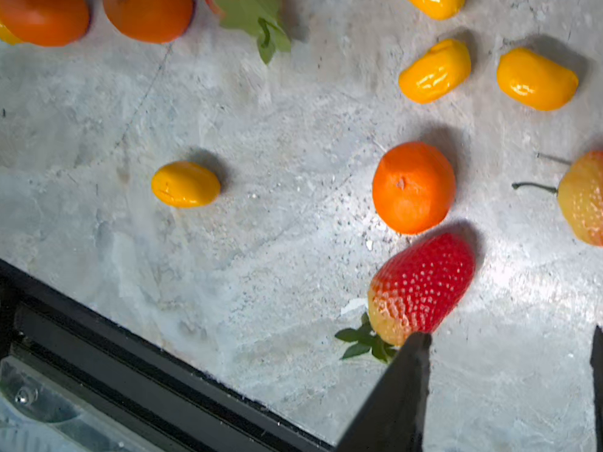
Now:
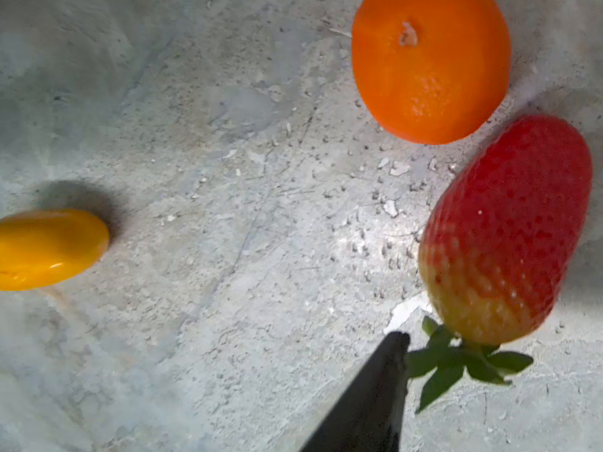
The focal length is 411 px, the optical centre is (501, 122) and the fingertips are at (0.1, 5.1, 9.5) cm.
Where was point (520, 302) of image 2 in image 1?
[406, 329]
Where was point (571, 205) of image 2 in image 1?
[453, 291]
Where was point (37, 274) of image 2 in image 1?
[181, 201]
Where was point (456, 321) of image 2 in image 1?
[376, 324]
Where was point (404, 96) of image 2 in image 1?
[392, 206]
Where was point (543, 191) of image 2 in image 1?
[440, 279]
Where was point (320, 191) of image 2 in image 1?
[336, 219]
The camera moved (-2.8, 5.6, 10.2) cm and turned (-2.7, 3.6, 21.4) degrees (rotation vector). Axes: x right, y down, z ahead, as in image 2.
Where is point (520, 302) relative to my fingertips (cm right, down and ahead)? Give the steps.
In image 1: (406, 329)
Lens distortion: small, but non-square pixels can throw off triangulation
Estimated depth ~ 10.2 cm
Right of the camera ~ 0.5 cm
Down from the camera ~ 4.2 cm
Offset = (right, down, depth) - fingertips = (0.5, 4.2, 10.2) - (0.1, 5.1, 9.5) = (0.4, -0.9, 0.7) cm
Between the fingers? maybe
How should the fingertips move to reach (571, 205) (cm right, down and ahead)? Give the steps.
In image 1: (453, 291)
Lens distortion: small, but non-square pixels can throw off triangulation
Estimated depth ~ 11.3 cm
Right of the camera ~ 1.9 cm
Down from the camera ~ 2.1 cm
Offset = (right, down, depth) - fingertips = (1.9, 2.1, 11.3) - (0.1, 5.1, 9.5) = (1.8, -3.0, 1.8) cm
Between the fingers? no
